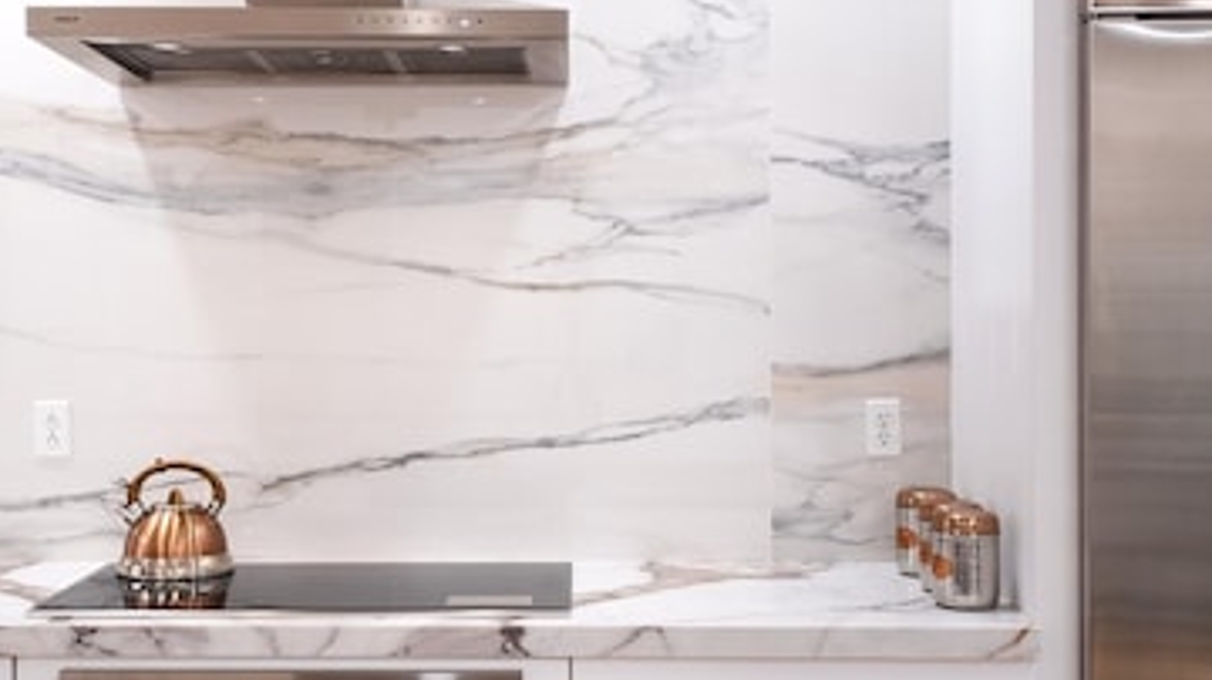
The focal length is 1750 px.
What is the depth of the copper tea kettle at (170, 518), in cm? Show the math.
Endpoints: (173, 459), (173, 583)
Actual size ≈ 20.5 cm
Apparent size = 583 − 459 = 124 px
Depth = focal length × actual size / apparent size = 1750 × 20.5 / 124 = 289.3 cm
